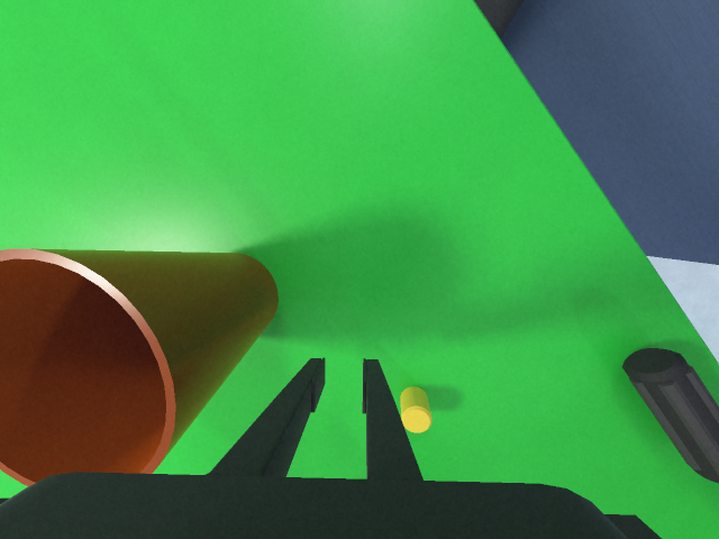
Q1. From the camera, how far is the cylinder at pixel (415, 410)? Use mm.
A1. Close to 165 mm.

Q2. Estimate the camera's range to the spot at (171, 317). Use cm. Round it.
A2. 9 cm, roughly.

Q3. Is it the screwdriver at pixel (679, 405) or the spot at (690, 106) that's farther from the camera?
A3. The spot at (690, 106).

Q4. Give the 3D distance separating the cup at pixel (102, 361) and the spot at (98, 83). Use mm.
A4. Looks like 175 mm.

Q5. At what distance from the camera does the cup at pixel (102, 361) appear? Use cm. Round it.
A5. Maybe 13 cm.

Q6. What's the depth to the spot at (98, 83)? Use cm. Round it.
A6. Somewhere near 18 cm.

